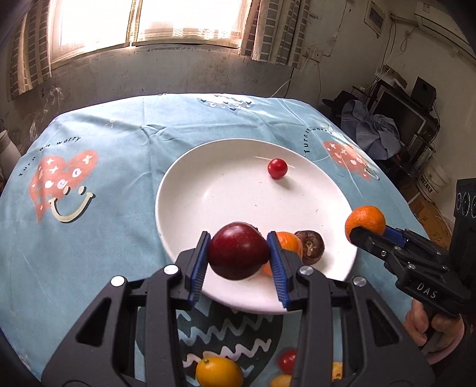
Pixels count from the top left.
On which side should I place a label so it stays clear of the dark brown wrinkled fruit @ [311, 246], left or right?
left
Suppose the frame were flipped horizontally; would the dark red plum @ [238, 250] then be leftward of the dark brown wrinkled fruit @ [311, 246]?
no
